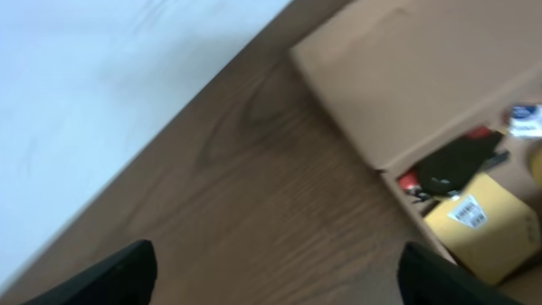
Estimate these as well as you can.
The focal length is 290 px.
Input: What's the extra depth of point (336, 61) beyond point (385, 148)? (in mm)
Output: 52mm
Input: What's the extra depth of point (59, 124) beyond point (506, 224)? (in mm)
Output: 107mm
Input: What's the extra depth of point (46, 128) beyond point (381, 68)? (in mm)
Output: 92mm
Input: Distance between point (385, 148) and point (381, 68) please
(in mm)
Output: 82mm
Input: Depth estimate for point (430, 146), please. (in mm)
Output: 256mm
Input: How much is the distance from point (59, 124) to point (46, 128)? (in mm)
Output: 14mm
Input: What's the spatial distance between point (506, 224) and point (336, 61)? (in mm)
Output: 227mm
